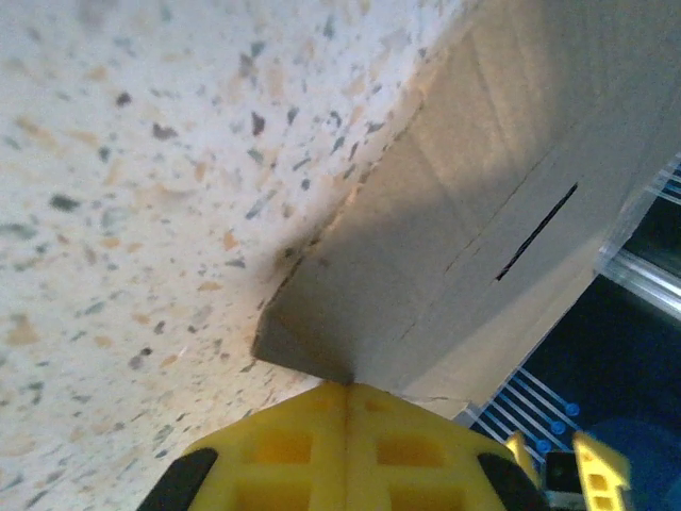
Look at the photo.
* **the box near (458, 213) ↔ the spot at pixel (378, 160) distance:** 0.04m.
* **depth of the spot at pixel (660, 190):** 0.57m.
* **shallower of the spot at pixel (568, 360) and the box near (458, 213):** The box near (458, 213).
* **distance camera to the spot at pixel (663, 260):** 0.66m.
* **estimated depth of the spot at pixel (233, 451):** 0.06m.
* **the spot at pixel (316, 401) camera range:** 0.08m.
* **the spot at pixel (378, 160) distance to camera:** 0.07m.
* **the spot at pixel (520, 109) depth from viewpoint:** 0.09m.
